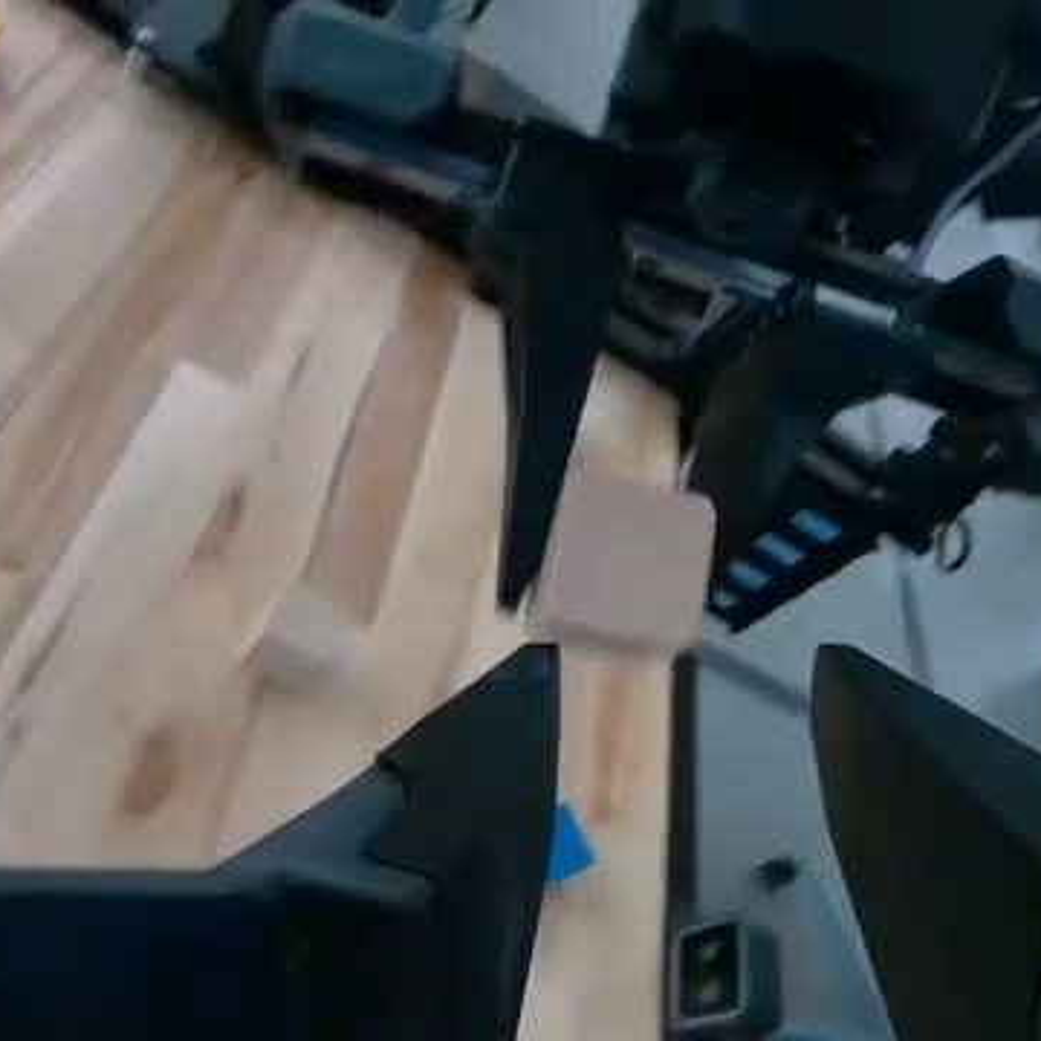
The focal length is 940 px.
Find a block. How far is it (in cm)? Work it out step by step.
Position in the image: (620, 594)
Edges: (609, 647), (645, 484)
Apparent span = sqrt((645 - 609)**2 + (647 - 484)**2) = 167 px
Real span ~ 3.3 cm
Depth = focal length * real span / apparent span = 940 * 3.3 / 167 = 18.6 cm
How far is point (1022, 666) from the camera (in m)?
2.788
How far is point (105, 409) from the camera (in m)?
0.418
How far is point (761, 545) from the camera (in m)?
0.819
